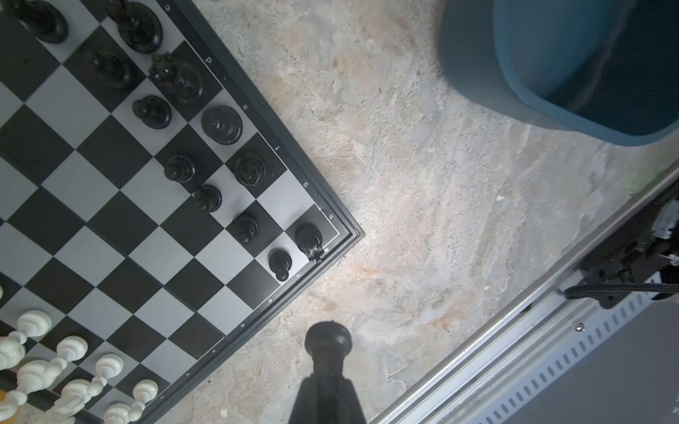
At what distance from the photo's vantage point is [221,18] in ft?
0.542

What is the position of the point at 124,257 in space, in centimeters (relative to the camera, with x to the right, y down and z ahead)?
(-13.5, 2.6, 16.0)

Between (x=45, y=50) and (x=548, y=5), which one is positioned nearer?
(x=45, y=50)

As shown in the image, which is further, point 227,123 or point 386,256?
point 386,256

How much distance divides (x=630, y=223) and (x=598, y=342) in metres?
0.137

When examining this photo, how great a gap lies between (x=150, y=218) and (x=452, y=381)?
0.320 metres

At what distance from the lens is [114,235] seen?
0.510ft

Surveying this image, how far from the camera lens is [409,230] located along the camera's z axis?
0.767 ft

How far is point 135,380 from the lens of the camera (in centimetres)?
18.0

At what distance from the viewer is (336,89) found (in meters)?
0.192

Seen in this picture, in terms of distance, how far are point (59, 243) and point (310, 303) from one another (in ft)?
0.560

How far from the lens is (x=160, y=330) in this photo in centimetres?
17.6

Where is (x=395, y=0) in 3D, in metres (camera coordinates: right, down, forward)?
(0.035, -0.126, 0.189)

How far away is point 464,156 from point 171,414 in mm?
323

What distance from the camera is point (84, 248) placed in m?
0.153

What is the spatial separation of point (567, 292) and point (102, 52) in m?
0.408

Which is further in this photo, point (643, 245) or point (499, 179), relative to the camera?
point (643, 245)

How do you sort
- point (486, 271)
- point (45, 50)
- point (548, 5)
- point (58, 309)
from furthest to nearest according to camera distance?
1. point (486, 271)
2. point (548, 5)
3. point (58, 309)
4. point (45, 50)

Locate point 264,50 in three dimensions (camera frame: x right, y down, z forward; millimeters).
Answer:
(-48, -94, 175)

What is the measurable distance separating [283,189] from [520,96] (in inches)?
5.47

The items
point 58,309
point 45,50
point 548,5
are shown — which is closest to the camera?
point 45,50

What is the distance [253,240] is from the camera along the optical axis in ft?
0.589

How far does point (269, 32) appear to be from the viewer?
173 mm
